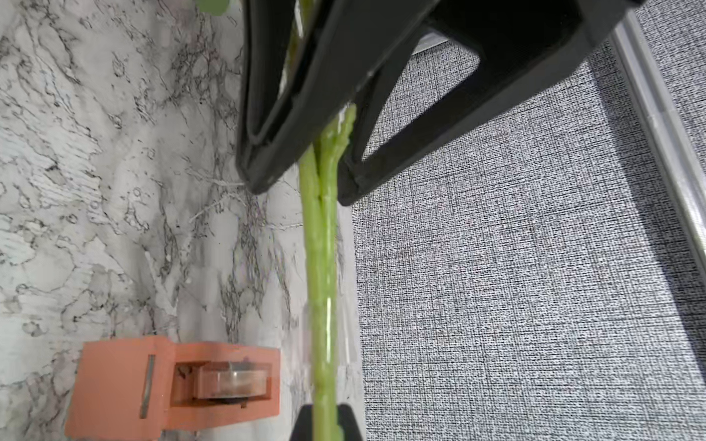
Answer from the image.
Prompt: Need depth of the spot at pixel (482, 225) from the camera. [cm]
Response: About 58.7 cm.

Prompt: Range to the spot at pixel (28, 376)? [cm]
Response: It's roughly 14.6 cm from the lens.

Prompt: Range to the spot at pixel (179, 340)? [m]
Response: About 0.230 m.

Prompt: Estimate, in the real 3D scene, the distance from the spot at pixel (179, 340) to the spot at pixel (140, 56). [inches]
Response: That's roughly 8.0 in.

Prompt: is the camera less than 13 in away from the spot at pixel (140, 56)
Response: Yes

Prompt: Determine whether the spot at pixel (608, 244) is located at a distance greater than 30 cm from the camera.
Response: Yes

